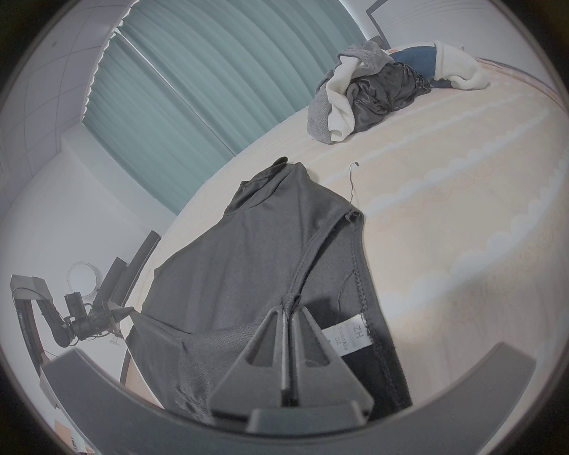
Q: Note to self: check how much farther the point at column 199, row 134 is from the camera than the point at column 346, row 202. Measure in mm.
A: 1215 mm
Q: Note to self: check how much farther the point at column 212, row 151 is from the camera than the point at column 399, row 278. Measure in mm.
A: 1420 mm
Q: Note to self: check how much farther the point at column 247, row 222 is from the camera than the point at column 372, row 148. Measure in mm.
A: 63 mm
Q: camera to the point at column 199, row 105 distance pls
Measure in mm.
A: 1137 mm
